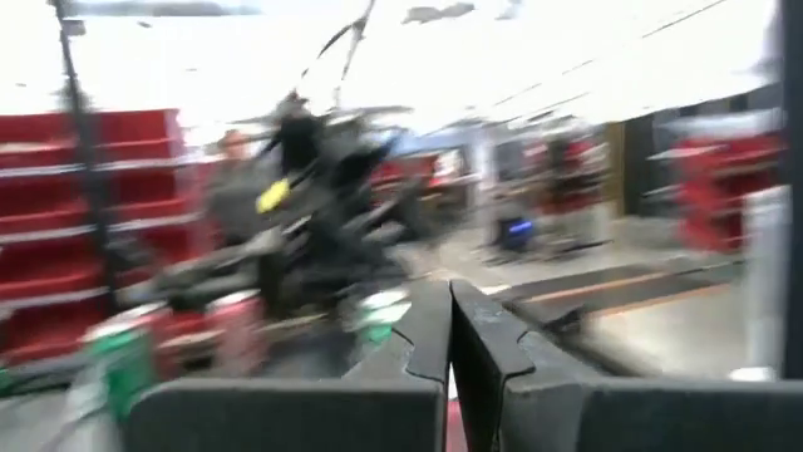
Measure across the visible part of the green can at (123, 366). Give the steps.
Real size ≈ 7.4 cm
Edge pixels: (105, 375), (153, 353)
Size in pixels = sqrt((153 - 105)^2 + (375 - 353)^2) = 53 px
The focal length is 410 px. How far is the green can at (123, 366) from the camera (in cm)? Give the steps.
Distance = focal length * real size / size in pixels = 410 * 7.4 / 53 = 57.2 cm
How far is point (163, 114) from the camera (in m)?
2.356
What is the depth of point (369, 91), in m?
4.775
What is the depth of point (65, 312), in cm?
212.8
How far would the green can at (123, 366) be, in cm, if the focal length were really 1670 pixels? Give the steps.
Distance = focal length * real size / size in pixels = 1670 * 7.4 / 53 = 233.2 cm
